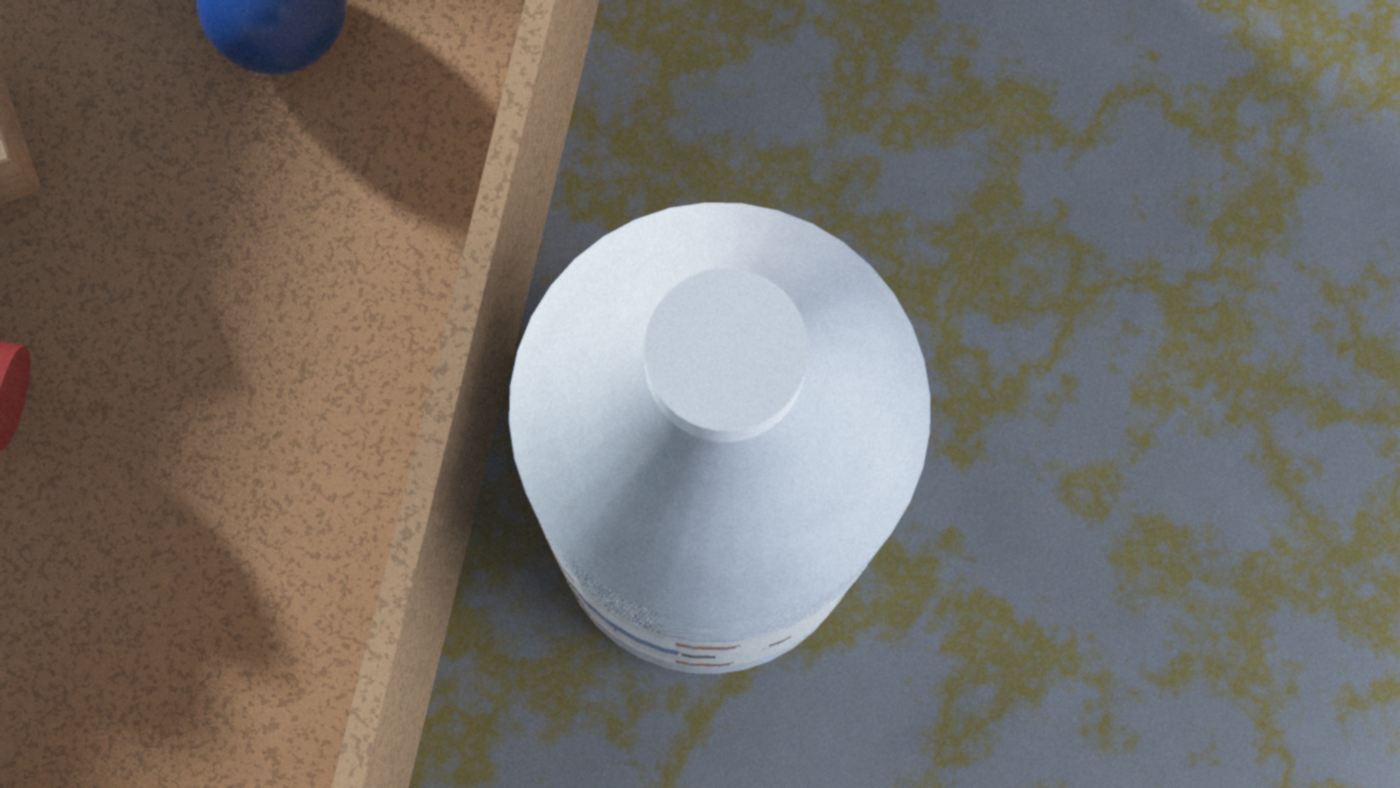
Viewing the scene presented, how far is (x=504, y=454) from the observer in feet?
2.749

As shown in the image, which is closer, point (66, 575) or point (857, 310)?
point (857, 310)

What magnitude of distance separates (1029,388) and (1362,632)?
0.387 ft

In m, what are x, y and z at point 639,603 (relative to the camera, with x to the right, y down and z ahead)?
(-0.013, 0.043, 0.600)

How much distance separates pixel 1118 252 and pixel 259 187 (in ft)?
0.825

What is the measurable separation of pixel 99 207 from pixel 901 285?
0.770 feet

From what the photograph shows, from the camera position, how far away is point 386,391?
0.837m

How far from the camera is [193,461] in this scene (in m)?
0.834

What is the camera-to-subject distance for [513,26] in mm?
853

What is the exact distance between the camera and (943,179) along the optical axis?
850 millimetres

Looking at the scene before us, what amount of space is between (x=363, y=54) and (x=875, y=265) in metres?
0.162

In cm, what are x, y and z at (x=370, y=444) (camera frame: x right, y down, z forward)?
(-9.5, 1.5, 83.5)

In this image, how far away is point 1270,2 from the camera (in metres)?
0.859

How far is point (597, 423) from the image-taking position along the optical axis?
1.871 feet

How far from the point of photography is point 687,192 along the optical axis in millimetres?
849

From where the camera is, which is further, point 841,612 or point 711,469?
point 841,612

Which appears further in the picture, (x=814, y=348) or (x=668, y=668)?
(x=668, y=668)

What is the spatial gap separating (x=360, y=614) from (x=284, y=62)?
159mm

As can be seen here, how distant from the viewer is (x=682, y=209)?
60.9 centimetres

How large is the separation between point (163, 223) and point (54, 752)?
155mm

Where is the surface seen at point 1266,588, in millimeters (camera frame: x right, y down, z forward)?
(163, 56, 834)
